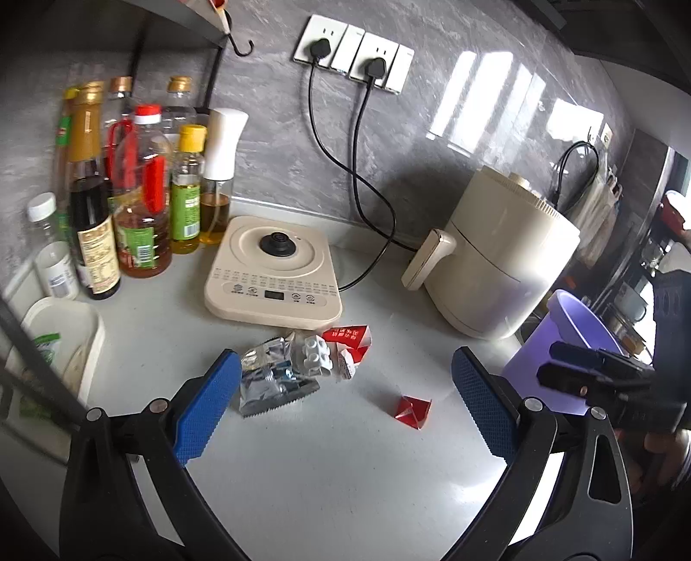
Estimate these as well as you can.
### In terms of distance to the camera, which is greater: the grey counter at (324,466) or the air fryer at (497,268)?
The air fryer is further away.

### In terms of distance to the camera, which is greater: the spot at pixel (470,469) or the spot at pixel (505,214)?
The spot at pixel (505,214) is further away.

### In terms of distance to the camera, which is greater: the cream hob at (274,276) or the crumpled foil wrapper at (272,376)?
The cream hob is further away.

